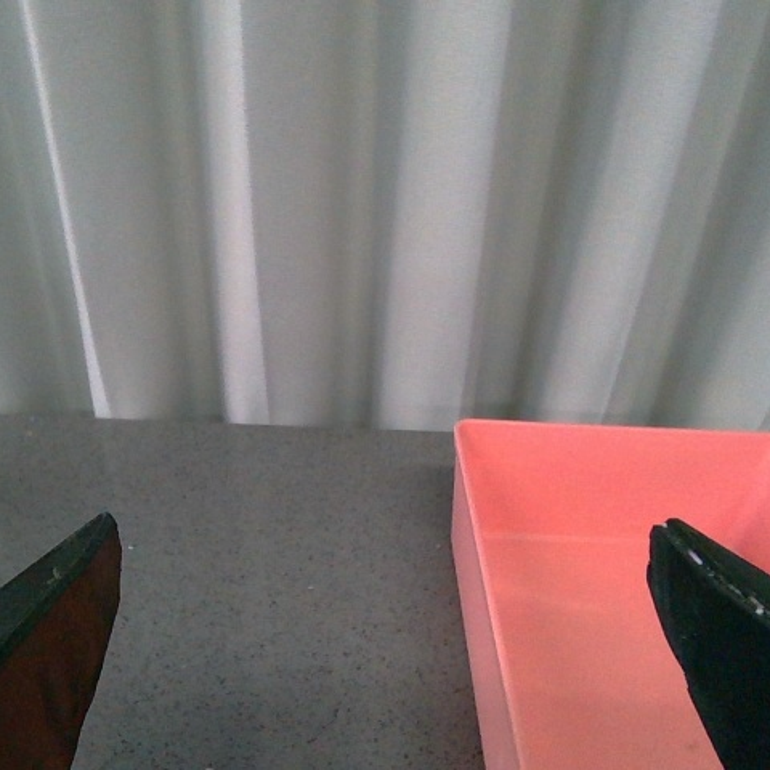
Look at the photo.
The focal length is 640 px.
In the end effector's own frame, reaching the pink bin near x=579, y=680 takes a move of sixteen centimetres to the right, thirty centimetres down and nineteen centimetres forward.
